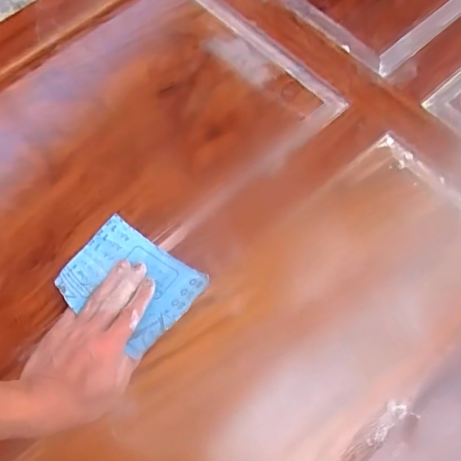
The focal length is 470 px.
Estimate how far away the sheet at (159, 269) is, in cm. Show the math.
Edge pixels: (81, 248), (174, 324)
Real size ≈ 12.4 cm
Size in the image = √((174 − 81)² + (324 − 248)²) = 120 px
Depth = focal length × real size ÷ size in the image = 470 × 12.4 ÷ 120 = 48.6 cm
